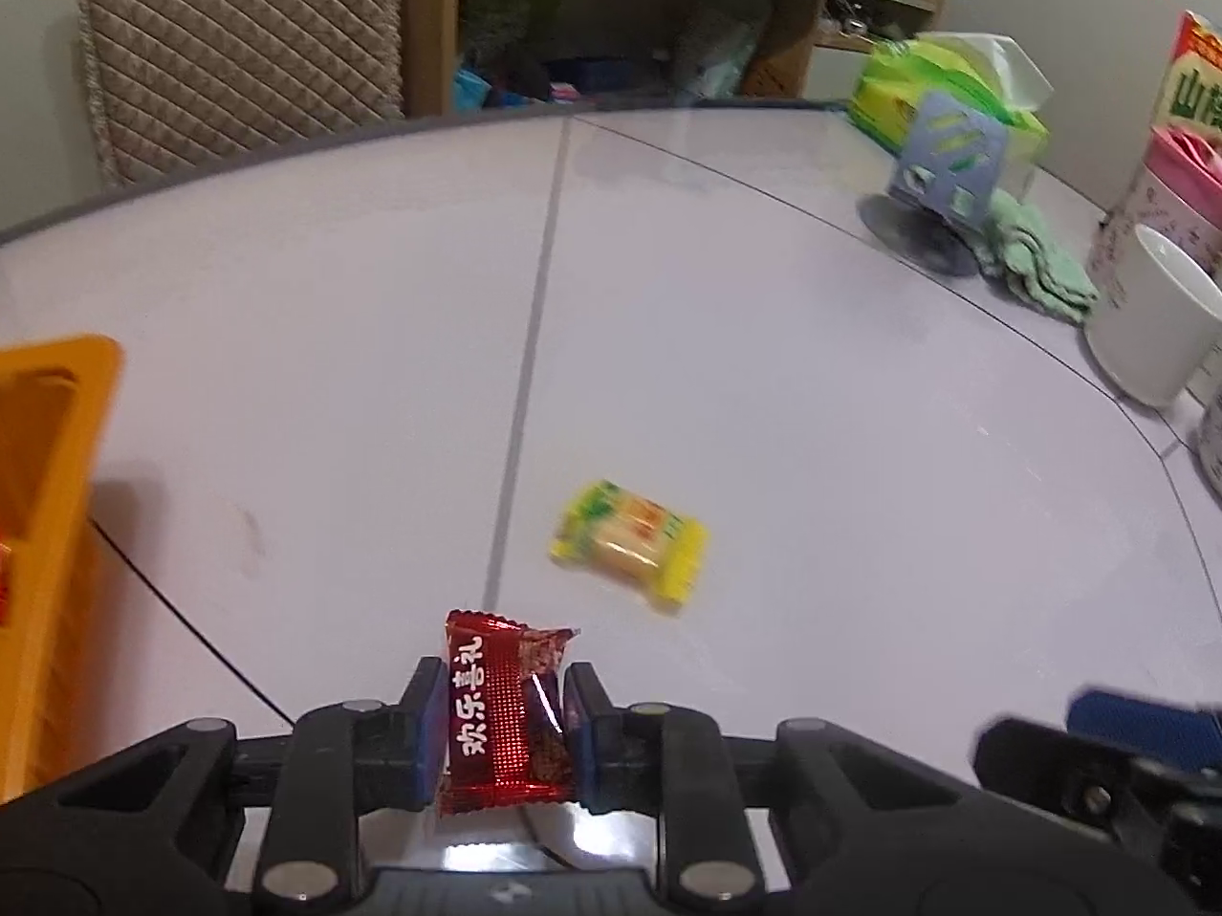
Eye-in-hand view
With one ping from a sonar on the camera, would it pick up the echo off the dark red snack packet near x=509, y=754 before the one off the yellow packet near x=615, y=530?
yes
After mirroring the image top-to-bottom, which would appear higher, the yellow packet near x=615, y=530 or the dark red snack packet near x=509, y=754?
the dark red snack packet
